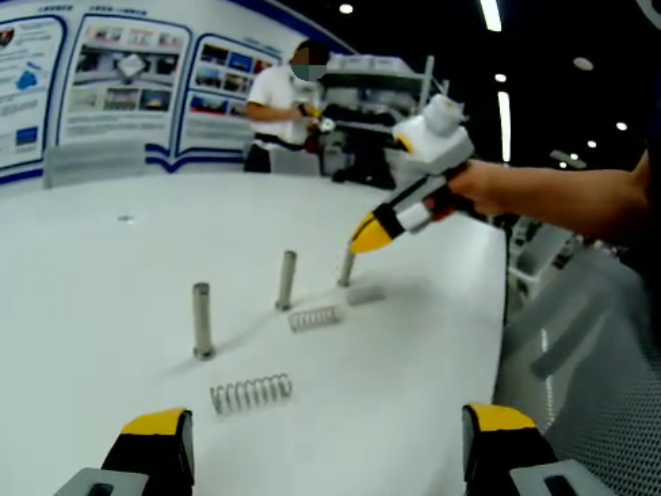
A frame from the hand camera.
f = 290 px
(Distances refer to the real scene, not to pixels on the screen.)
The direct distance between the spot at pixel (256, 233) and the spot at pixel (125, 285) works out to 0.259m.
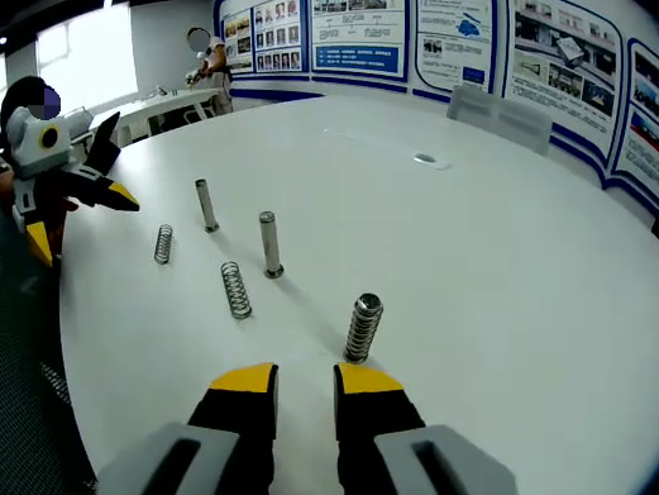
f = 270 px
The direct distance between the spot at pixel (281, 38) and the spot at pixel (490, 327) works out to 3.627m.
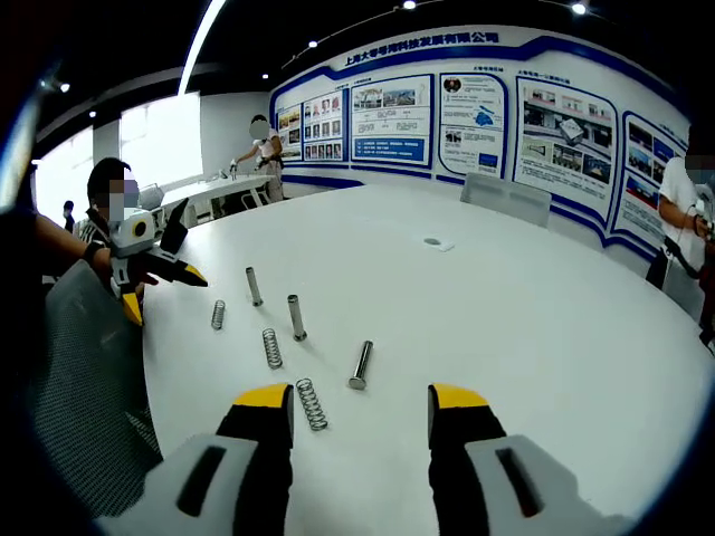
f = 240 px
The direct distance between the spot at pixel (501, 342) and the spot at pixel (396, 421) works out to 0.173m.
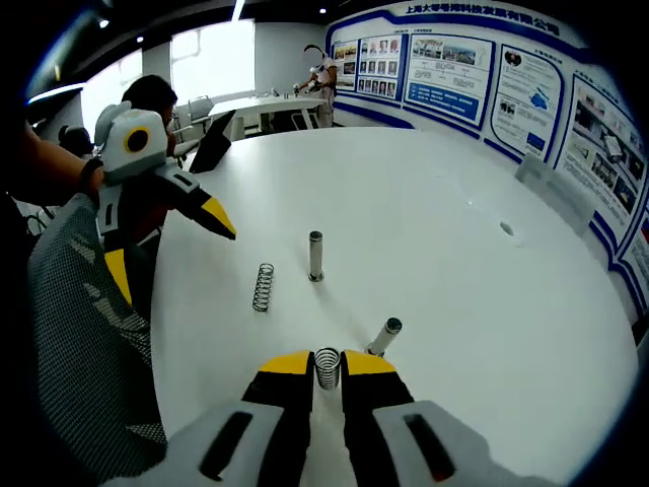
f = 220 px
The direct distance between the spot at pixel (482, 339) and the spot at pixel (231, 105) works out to 2.897m.
